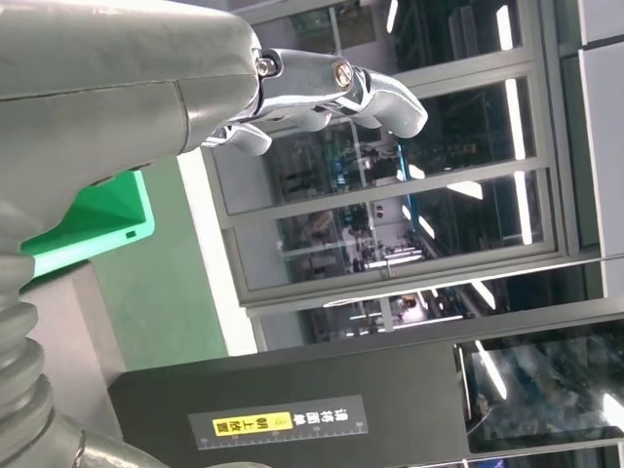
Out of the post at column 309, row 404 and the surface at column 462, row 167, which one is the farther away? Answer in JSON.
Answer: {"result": "surface at column 462, row 167"}
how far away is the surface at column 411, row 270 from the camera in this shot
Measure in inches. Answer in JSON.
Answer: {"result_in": 104.7}
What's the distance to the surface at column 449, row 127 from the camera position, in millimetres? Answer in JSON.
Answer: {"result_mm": 2500}
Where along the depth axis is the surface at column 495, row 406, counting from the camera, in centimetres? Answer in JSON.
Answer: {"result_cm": 43.0}
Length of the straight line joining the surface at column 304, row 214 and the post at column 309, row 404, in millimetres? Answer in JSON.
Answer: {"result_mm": 2291}
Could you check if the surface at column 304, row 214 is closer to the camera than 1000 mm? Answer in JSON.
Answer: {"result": false}
